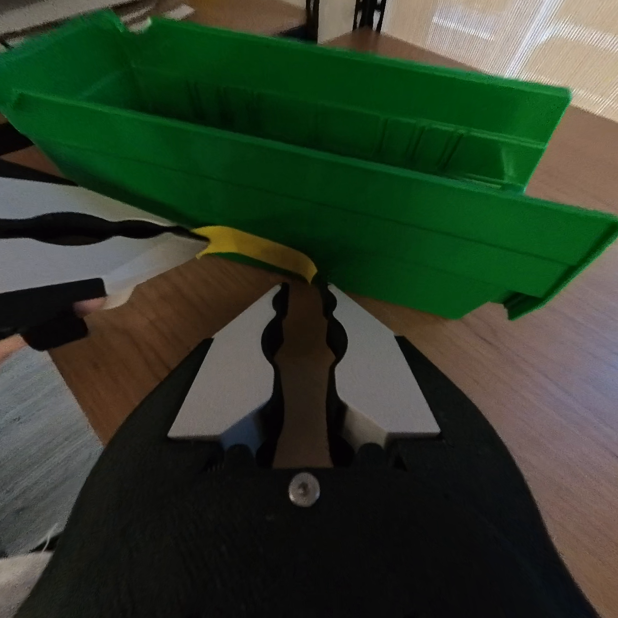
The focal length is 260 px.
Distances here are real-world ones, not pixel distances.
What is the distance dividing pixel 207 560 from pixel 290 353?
12.6 cm

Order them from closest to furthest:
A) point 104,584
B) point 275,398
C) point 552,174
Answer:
point 104,584
point 275,398
point 552,174

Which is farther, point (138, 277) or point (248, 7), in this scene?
point (248, 7)

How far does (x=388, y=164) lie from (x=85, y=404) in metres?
0.241

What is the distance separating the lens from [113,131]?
120 mm

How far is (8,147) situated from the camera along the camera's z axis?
0.297 m

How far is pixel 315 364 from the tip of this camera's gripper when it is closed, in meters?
0.050

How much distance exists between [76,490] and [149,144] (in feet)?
5.082

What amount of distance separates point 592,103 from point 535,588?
530mm

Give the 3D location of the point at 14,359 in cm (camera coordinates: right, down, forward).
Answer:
(-149.7, 25.5, 132.0)

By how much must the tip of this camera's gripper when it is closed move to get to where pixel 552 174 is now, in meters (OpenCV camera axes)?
(0.254, -0.126, 0.116)

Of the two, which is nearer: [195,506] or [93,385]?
[195,506]

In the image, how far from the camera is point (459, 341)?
0.578ft

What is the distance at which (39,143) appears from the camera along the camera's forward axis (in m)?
0.141

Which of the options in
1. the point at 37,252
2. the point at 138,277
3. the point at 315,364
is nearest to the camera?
the point at 37,252

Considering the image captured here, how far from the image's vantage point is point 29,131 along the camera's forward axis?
0.135m

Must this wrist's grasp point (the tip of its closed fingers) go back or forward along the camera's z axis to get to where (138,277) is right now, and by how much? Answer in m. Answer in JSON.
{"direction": "back", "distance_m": 0.018}

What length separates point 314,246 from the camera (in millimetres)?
150

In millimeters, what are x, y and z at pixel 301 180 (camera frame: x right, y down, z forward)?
(-3, -56, 113)

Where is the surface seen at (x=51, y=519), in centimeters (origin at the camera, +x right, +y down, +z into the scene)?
(-102.4, 83.7, 103.2)

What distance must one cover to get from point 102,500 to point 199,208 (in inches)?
5.48

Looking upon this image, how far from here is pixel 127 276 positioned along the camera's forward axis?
129mm

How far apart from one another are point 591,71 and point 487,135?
1.139 feet

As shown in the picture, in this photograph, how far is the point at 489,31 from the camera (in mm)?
352

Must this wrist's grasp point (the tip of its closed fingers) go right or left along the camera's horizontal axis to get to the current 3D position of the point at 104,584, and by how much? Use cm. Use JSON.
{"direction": "left", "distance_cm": 3.0}

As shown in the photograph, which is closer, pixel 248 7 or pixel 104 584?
pixel 104 584

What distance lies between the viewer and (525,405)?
158 mm
